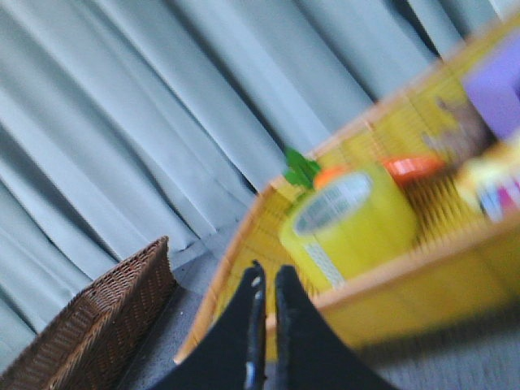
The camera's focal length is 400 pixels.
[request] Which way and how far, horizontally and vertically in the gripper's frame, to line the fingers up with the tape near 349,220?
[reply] right 69 millimeters, then down 63 millimeters
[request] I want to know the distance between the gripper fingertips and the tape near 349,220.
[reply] 204 millimeters
